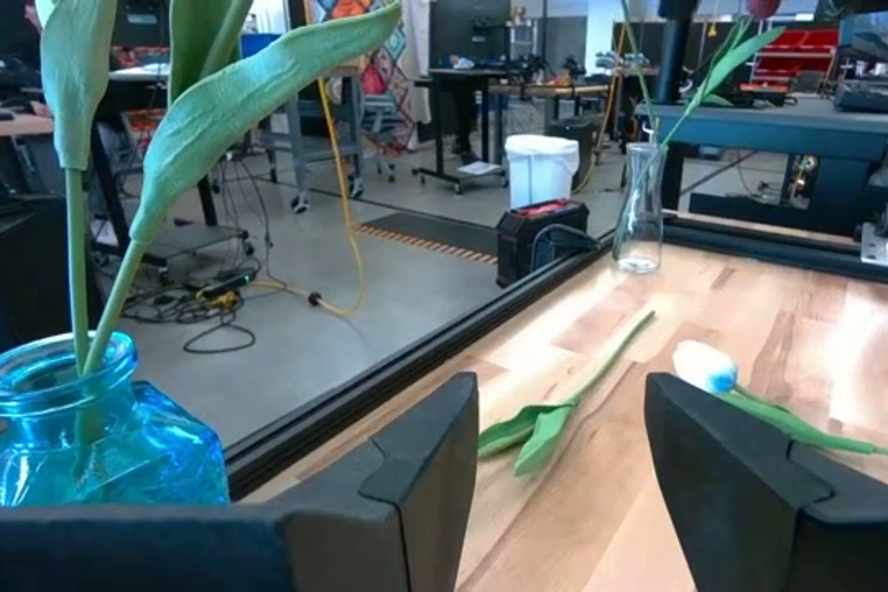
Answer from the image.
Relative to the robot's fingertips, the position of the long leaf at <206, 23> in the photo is higher.
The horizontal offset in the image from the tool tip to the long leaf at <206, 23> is 98 mm to the left.
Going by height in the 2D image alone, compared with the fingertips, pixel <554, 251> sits higher.
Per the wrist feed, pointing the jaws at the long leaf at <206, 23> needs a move up.
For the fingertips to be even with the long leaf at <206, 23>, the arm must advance 71 mm.
